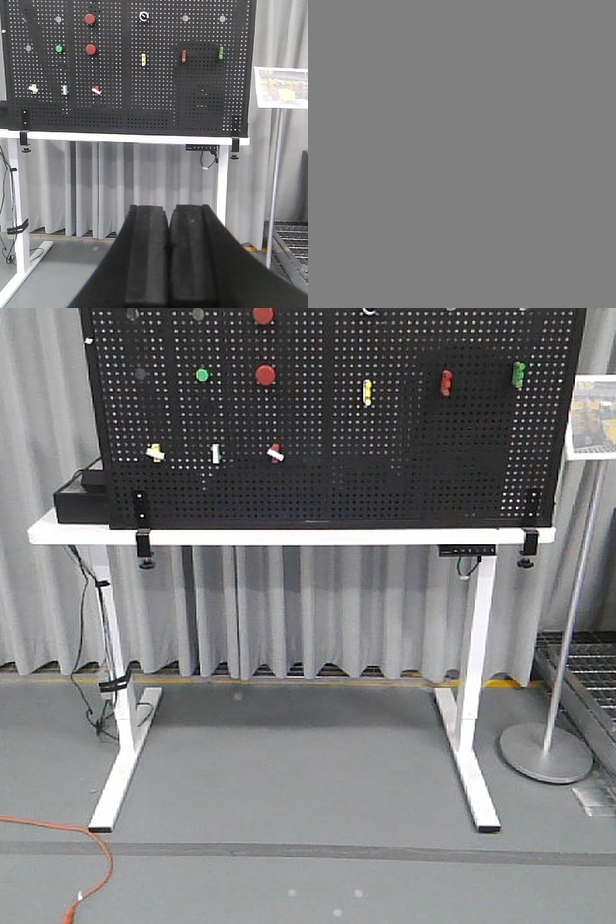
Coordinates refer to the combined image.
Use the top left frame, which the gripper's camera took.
From the viewpoint of this photo, the sign stand at (x=285, y=88) is 1.46 m away.
Straight-line distance, the green button at (x=59, y=49) to the black pegboard at (x=125, y=96): 0.32 m.
The distance between the lens and the knob at (x=144, y=16) is 1.22 m.
The z-distance from the camera to the green button at (x=59, y=49) is 1.27 m.
The distance from the camera to the black pegboard at (x=125, y=96) is 1.31 m.
